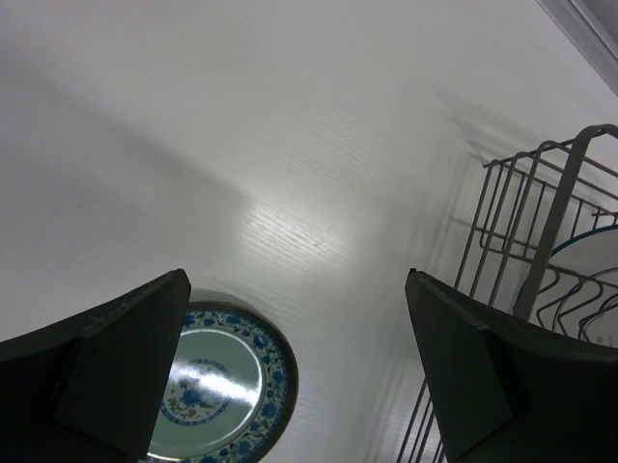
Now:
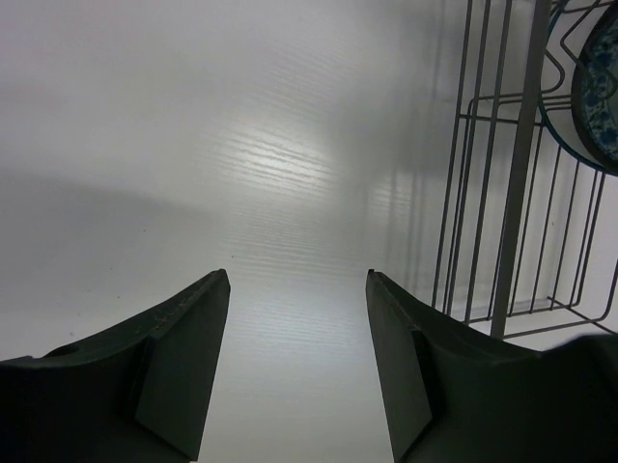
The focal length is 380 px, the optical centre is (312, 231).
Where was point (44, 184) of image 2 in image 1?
hidden
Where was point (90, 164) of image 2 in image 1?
hidden
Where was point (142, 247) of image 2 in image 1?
hidden
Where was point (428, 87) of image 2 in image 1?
hidden
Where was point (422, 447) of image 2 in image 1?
on the gripper
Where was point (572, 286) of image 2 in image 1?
out of view
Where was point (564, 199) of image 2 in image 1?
hidden
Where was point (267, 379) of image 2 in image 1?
out of view
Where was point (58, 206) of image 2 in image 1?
hidden
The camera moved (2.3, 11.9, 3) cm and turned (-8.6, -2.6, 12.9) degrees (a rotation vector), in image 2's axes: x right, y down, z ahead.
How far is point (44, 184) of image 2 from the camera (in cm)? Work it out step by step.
Match in image 1: hidden, so can't triangulate
Depth ≈ 23.6 cm
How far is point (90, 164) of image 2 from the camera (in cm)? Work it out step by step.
Match in image 1: hidden, so can't triangulate
Depth ≈ 24.3 cm
